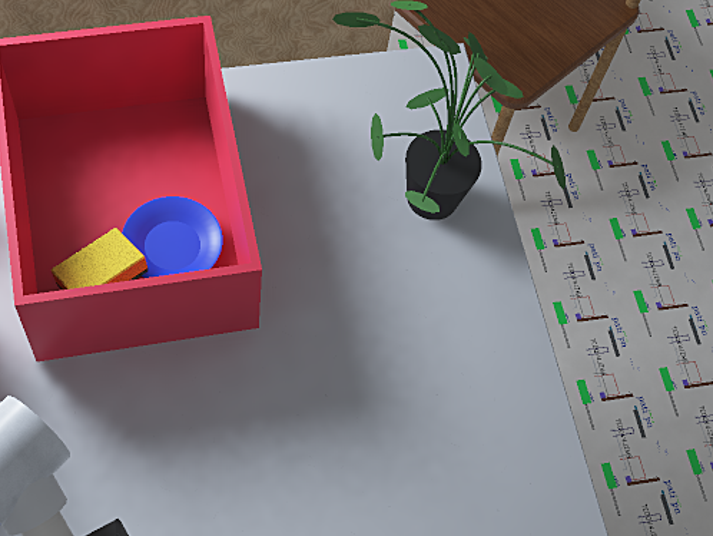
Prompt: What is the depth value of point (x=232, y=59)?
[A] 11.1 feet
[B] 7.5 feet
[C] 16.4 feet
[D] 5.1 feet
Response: [B] 7.5 feet

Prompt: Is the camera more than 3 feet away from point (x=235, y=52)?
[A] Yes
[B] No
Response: [A] Yes

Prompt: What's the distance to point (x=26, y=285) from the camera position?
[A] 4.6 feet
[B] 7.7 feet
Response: [A] 4.6 feet

